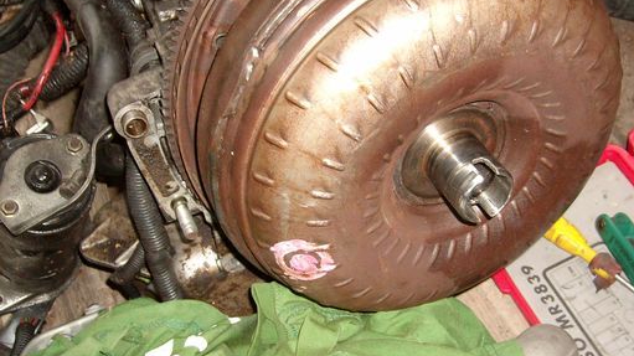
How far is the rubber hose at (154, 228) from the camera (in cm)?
59.5
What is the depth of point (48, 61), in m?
0.55
